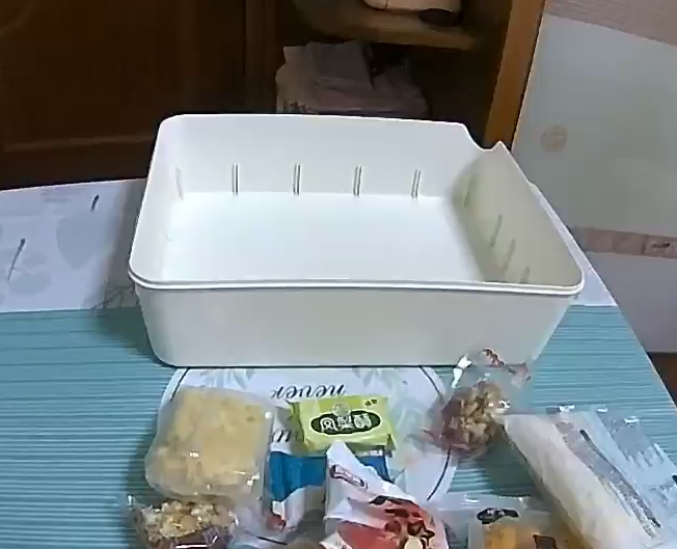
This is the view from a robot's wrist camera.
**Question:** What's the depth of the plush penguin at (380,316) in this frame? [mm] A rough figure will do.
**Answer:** I'd need a view that shows the plush penguin, and this one doesn't.

**Question:** How far is the surface at (202,82) from me, looking through this camera? [mm] A rough figure will do.
**Answer:** Maybe 1557 mm.

